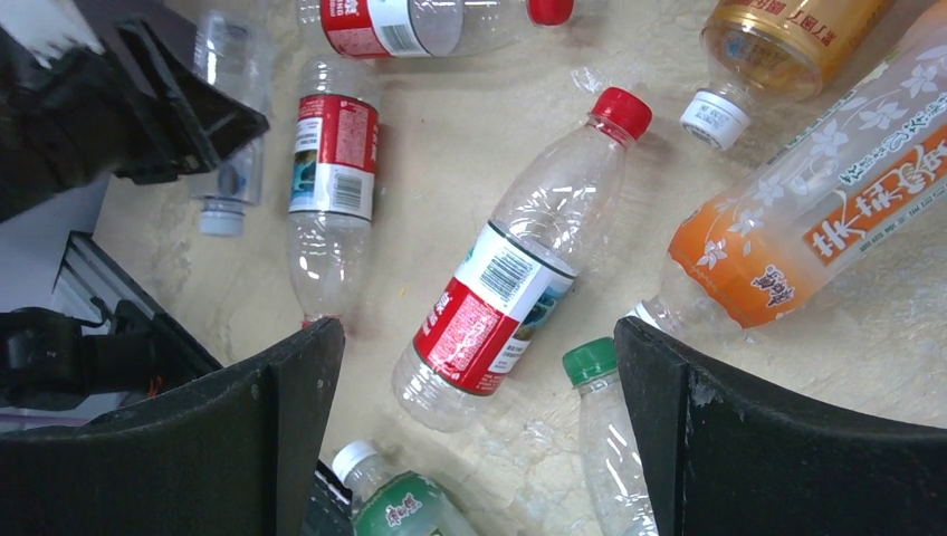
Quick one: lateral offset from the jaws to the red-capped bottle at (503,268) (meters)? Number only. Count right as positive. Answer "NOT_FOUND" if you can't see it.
0.013
